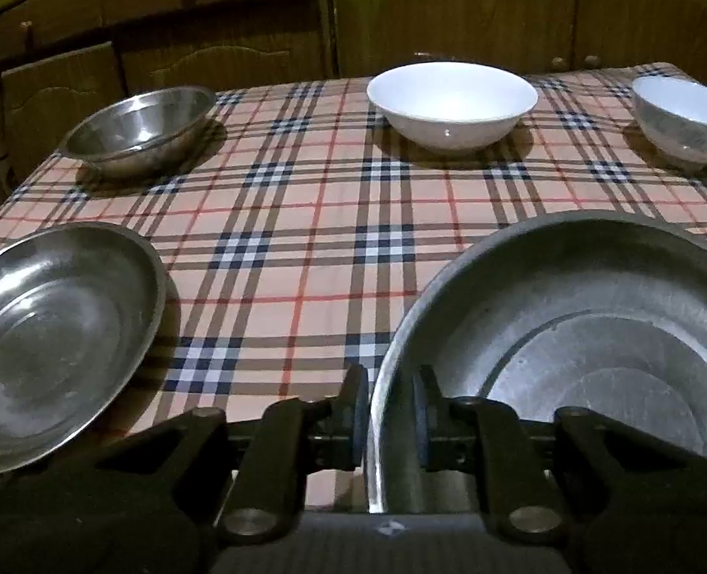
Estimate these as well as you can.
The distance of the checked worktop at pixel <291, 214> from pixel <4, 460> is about 10.3 inches.
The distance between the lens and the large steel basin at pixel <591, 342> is 7.6 inches.
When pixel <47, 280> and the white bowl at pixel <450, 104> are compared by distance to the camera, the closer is pixel <47, 280>.
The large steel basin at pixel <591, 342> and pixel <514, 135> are 11.8 inches apart.
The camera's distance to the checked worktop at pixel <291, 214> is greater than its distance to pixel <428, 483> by 8.0 inches.
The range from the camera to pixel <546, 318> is 7.8 inches.
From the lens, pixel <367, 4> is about 25.1 inches away.
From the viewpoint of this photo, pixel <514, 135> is 17.0 inches away.
